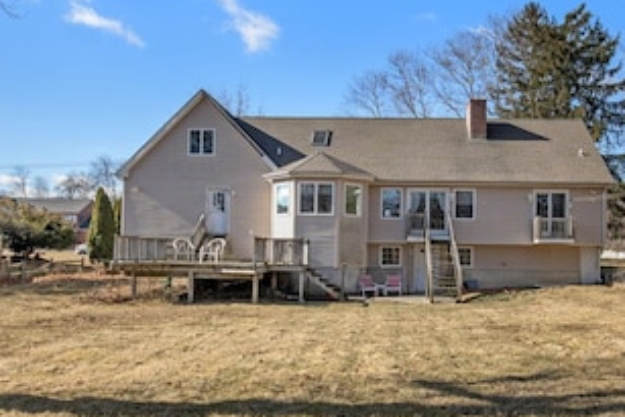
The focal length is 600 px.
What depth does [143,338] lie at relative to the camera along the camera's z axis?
11.9 meters

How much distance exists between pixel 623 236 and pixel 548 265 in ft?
58.5

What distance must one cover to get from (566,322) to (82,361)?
984 cm

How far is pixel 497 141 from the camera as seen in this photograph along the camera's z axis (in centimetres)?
2409

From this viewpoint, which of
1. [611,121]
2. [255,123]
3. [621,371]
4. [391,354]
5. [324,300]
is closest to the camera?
[621,371]

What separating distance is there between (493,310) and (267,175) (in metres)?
9.52

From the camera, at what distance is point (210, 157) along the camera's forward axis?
22654 millimetres

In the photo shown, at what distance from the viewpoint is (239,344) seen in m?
11.0

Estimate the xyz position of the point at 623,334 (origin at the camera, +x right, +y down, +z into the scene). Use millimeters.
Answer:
(5934, 2394, 10843)

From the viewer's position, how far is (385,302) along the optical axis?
18.9 meters

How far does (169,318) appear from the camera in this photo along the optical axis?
1514cm

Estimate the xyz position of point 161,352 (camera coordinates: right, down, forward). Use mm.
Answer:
(-2471, 2422, 10295)

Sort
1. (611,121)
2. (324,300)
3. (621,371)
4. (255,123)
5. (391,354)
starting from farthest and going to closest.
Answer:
(611,121)
(255,123)
(324,300)
(391,354)
(621,371)

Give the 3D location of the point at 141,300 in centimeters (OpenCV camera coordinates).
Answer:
(-518, 284, 1913)

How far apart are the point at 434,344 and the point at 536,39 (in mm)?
30837

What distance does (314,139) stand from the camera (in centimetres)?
2458

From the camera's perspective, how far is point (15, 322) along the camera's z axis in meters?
13.9

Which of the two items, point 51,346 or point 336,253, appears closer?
point 51,346

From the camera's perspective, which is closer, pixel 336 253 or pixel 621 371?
pixel 621 371

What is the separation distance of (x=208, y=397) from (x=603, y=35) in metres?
36.1

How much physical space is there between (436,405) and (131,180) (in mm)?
18113

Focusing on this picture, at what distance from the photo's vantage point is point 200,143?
894 inches

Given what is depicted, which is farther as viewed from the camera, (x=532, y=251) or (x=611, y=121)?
(x=611, y=121)
